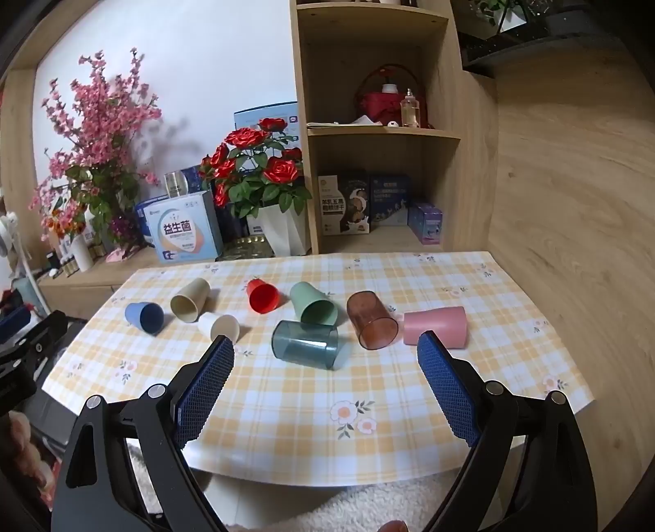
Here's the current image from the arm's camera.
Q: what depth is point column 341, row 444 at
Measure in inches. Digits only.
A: 10.6
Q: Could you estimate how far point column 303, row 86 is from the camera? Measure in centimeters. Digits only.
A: 49.4
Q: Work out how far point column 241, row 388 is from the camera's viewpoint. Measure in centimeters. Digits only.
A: 35.8
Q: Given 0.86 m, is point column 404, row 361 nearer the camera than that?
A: Yes.
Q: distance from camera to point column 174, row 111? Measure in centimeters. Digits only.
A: 81.1
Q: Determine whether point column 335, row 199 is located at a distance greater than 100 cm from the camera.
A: No.
